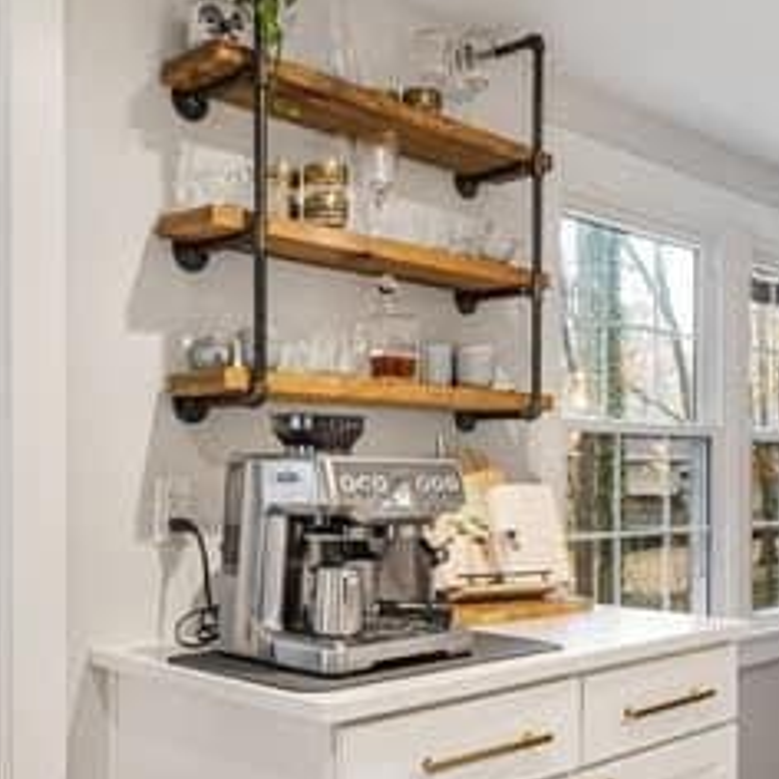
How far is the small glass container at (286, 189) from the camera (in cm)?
218.4
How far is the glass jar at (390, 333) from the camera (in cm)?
242.8
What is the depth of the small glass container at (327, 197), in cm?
219.7
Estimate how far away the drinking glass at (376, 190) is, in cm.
231.8
